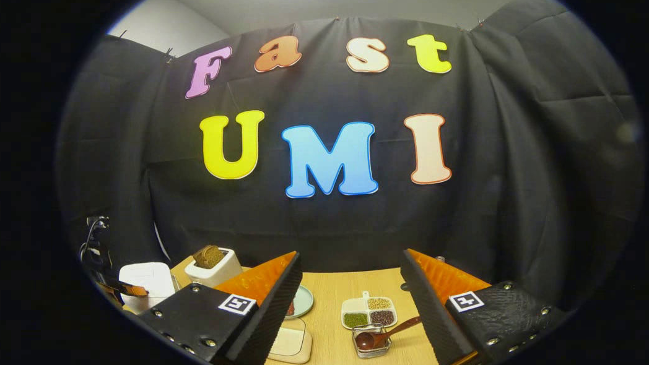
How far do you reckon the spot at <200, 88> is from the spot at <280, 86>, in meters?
The spot at <200, 88> and the spot at <280, 86> are 0.421 meters apart.
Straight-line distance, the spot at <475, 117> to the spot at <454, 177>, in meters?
The estimated distance from the spot at <454, 177> to the spot at <475, 117> is 0.310 meters.
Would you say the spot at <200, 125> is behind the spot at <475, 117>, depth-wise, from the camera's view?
Yes
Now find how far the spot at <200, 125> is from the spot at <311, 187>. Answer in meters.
The estimated distance from the spot at <200, 125> to the spot at <311, 187> is 0.594 meters.
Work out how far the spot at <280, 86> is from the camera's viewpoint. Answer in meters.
The spot at <280, 86> lies at roughly 0.700 meters from the camera.
